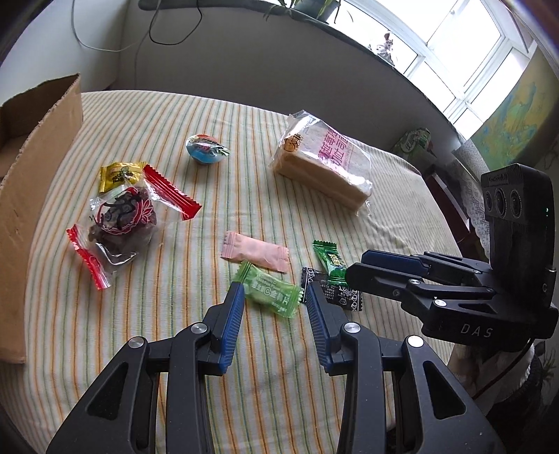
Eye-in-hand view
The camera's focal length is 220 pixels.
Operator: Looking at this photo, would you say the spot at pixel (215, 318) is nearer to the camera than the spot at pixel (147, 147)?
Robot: Yes
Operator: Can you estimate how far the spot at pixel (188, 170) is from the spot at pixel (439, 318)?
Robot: Somewhere around 0.203m.
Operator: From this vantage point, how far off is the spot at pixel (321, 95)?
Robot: About 0.594m.
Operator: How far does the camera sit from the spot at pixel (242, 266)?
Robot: Looks like 0.143m.
